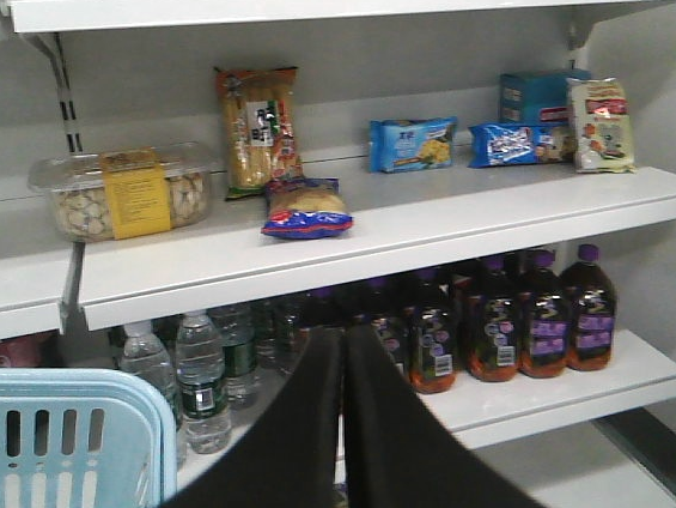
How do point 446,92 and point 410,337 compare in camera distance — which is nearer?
point 410,337

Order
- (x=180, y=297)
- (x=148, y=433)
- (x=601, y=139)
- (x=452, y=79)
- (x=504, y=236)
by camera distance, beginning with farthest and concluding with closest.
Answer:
1. (x=452, y=79)
2. (x=601, y=139)
3. (x=504, y=236)
4. (x=180, y=297)
5. (x=148, y=433)

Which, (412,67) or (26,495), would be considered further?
(412,67)

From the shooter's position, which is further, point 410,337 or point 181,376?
point 410,337

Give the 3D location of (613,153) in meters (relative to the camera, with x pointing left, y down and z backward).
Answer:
(-0.456, -0.166, -0.971)

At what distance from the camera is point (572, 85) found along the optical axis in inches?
39.37

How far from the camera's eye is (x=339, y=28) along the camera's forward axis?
0.973 metres

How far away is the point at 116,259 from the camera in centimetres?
72.0

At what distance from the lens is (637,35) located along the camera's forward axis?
116.4 centimetres

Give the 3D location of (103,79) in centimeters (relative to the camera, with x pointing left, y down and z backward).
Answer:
(35.4, -26.4, -88.4)

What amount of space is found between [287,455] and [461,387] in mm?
923

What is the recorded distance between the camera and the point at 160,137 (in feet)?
3.094

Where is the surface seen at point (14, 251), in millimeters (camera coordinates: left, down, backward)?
(416, -4, -767)

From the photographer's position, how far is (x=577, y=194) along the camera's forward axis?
880 mm

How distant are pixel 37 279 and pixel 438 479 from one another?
709 mm

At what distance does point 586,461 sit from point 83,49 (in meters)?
1.098

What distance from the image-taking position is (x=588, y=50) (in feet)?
3.871

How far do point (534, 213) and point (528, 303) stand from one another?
0.587ft

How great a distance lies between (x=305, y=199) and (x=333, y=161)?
287 millimetres

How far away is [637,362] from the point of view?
3.284ft

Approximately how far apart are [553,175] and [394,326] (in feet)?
1.215

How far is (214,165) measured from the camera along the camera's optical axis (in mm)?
793

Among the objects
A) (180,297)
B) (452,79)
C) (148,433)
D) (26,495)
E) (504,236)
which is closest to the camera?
(148,433)
